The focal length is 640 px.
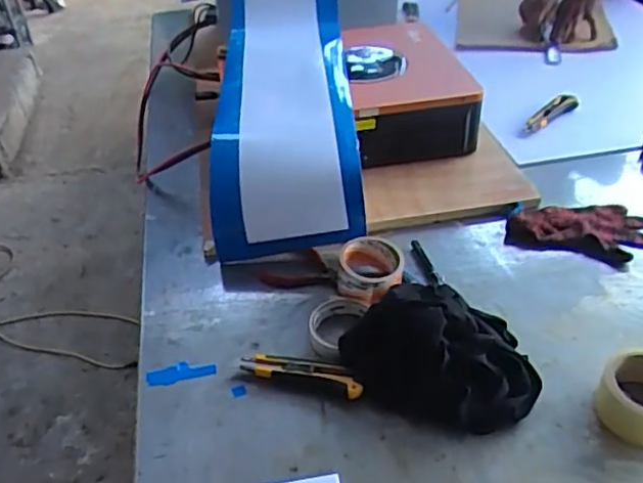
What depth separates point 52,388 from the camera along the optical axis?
1.736 m

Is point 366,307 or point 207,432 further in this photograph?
point 366,307

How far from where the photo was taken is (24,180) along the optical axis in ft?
8.250

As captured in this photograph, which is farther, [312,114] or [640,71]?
[640,71]

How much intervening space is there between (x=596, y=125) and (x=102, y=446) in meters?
1.328

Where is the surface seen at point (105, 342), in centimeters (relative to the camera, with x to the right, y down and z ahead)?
(-61.9, 28.9, 182.1)

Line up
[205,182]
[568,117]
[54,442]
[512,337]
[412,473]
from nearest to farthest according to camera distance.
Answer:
[412,473]
[512,337]
[205,182]
[568,117]
[54,442]

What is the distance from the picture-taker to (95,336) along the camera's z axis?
184.3 centimetres

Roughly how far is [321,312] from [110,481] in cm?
96.7

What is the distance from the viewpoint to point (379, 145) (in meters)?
1.057

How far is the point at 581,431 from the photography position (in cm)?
68.7

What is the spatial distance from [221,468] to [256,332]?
19.9 centimetres

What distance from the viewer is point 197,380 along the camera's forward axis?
0.777 meters

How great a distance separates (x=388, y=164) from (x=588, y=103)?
1.461 ft

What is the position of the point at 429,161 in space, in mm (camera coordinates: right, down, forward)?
(182, -135, 1079)

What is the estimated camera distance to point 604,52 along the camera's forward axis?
1.366 metres

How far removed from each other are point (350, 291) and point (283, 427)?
0.204 m

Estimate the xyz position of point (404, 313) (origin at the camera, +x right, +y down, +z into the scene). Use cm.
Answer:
(9.5, 8.3, 74.1)

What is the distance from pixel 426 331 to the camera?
28.29 inches

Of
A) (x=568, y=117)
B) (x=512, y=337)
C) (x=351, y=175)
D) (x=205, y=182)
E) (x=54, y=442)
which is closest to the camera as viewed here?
(x=512, y=337)

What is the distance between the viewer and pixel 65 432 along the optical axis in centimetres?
159.7

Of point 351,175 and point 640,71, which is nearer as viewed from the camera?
point 351,175

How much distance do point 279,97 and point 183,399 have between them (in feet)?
2.075
